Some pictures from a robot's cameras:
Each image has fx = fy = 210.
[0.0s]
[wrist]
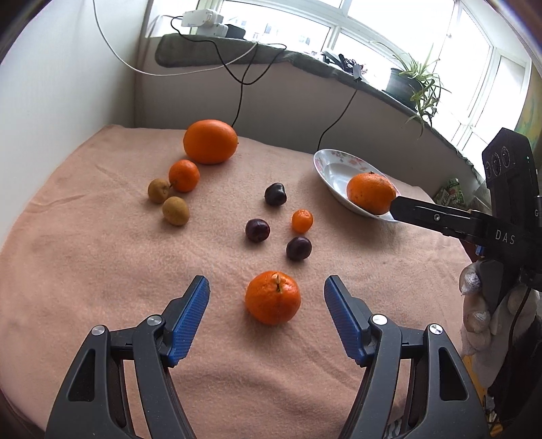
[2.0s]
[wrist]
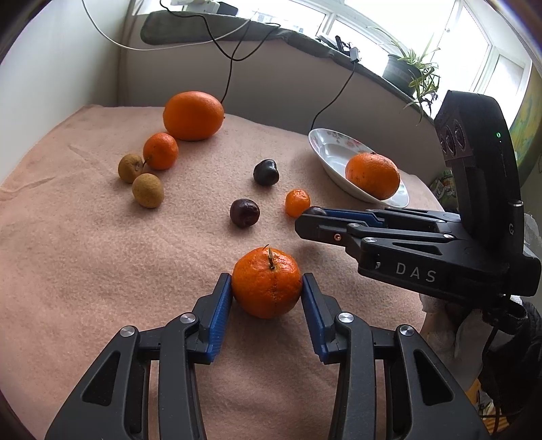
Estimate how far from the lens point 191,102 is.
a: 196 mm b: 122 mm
a
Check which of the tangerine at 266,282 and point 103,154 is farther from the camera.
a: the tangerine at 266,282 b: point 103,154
b
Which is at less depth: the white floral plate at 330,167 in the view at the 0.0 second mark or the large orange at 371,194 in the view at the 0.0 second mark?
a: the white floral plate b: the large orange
b
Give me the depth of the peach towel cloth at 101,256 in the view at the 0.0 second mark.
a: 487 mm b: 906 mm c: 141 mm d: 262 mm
c
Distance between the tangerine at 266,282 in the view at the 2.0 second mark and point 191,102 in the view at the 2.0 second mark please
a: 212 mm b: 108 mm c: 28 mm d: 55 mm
a
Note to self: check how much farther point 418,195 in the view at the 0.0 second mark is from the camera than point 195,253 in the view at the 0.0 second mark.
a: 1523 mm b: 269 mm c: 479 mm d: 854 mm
b
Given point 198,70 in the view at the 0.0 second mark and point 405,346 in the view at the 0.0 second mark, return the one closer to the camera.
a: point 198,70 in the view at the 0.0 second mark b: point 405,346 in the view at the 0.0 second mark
b
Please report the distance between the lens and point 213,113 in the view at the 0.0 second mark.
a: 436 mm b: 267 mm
a
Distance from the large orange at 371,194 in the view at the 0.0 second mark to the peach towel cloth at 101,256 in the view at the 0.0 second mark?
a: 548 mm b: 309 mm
b
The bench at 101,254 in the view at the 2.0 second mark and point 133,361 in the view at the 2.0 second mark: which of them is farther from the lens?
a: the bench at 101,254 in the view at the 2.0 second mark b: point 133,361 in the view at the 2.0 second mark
a
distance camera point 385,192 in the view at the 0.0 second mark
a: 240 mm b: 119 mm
a
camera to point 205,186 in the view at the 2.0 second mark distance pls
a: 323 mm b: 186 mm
b
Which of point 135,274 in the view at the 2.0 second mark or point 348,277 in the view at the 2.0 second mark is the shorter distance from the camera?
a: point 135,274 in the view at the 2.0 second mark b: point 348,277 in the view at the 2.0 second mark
a
